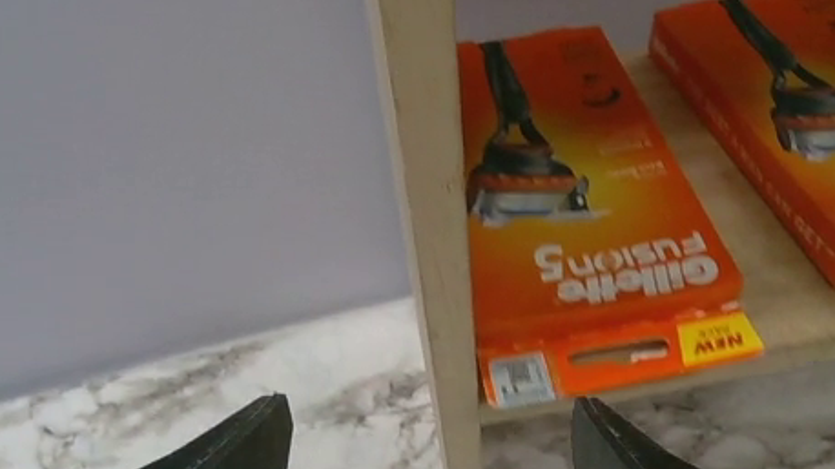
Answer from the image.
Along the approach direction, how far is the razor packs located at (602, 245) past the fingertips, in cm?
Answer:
11.4
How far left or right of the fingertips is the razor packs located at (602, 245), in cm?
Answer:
right 6.0
